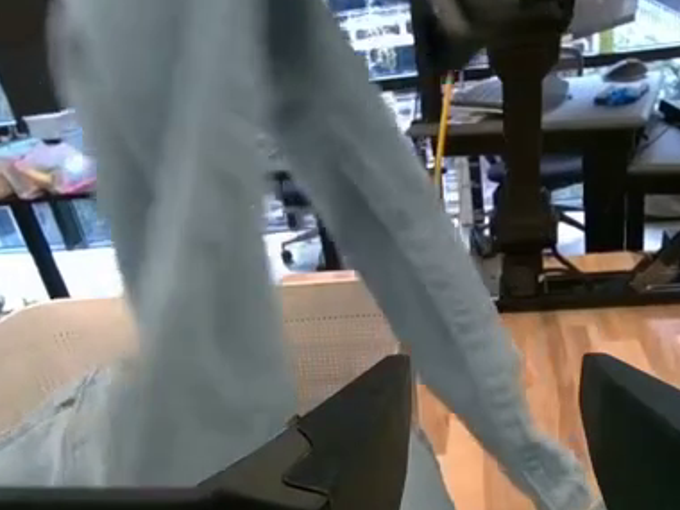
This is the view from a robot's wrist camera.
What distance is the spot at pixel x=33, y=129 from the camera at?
2.66 metres
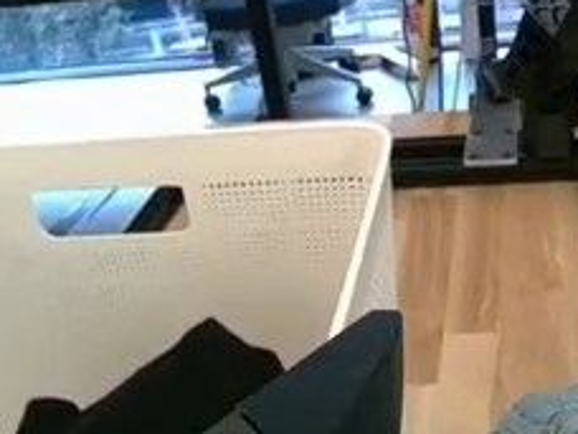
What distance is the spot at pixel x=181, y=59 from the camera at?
3.54 metres
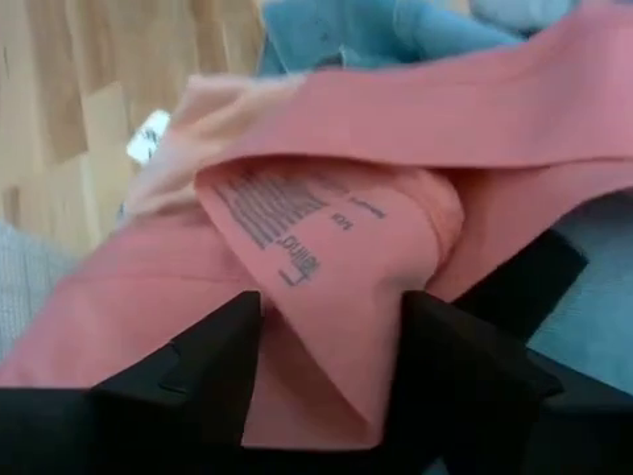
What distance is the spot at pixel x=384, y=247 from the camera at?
0.11 metres
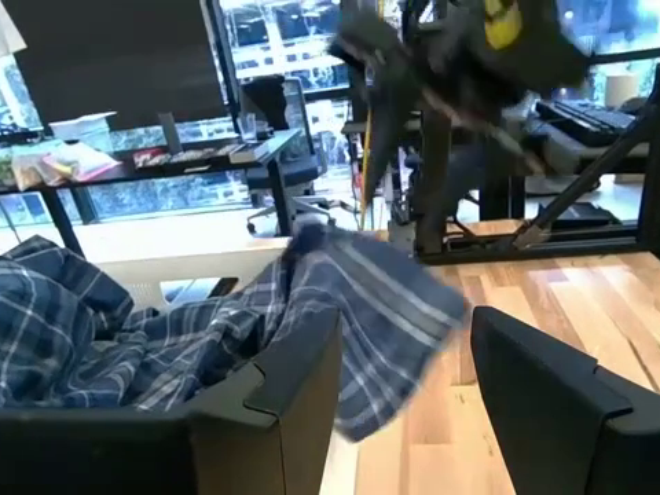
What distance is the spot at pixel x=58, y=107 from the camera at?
3.31 metres
